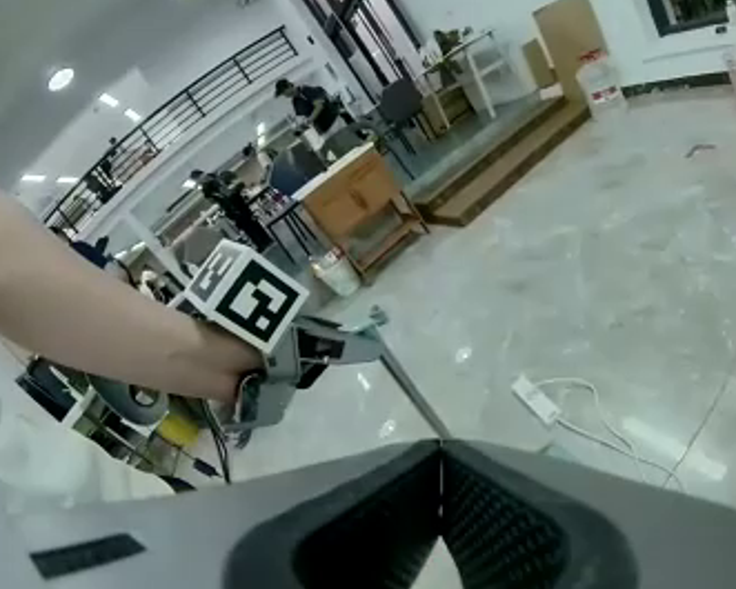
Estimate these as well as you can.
- Could you figure out which of the spot at pixel (345, 174) and the spot at pixel (668, 354) is farther away?
- The spot at pixel (345, 174).
- Say the depth of the spot at pixel (543, 181). No need to be exact.
- 1.8 m.
- Depth ordering question: the spot at pixel (488, 296) in front of the spot at pixel (376, 205) relative to the camera?
- Yep.
- Compute the norm of the vector from the spot at pixel (345, 174) to the spot at pixel (543, 181). No need to be exact.
- 1.3 m.
- Looking at this photo, what's the depth of the spot at pixel (708, 7)? No need to be exact.
- 1.1 m.
- distance camera the spot at pixel (405, 230)
No need to be exact.
- 2.4 m.
